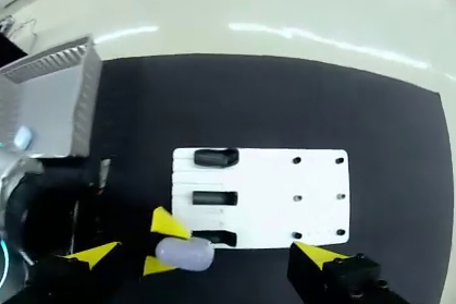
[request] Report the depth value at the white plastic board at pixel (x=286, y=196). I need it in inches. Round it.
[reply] 14 in
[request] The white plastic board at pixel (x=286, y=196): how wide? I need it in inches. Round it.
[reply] 6 in
